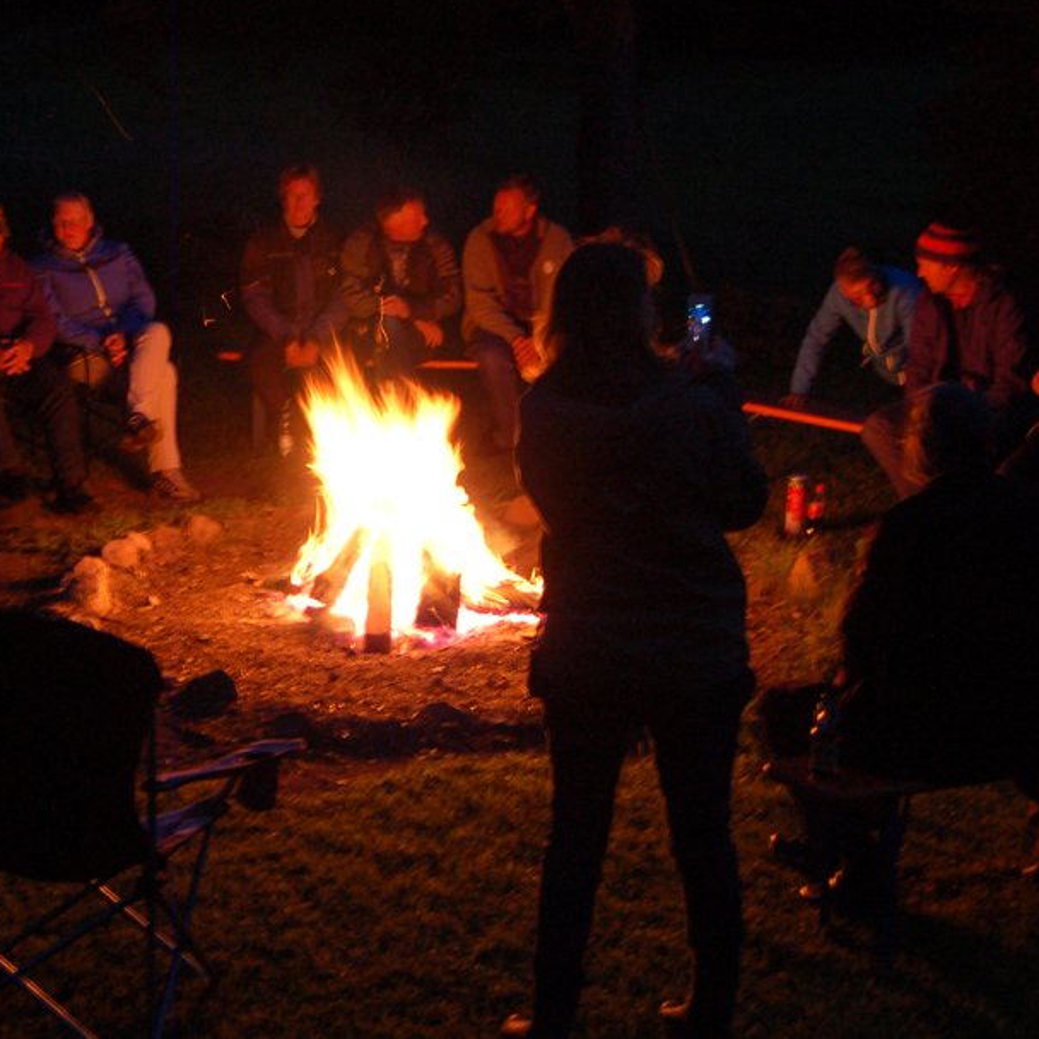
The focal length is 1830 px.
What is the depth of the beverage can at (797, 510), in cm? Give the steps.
Edge pixels: (797, 474), (794, 538)
Real span ≈ 27.6 cm
Apparent span = √((797 − 794)² + (538 − 474)²) = 64 px
Depth = focal length × real span / apparent span = 1830 × 27.6 / 64 = 789.2 cm
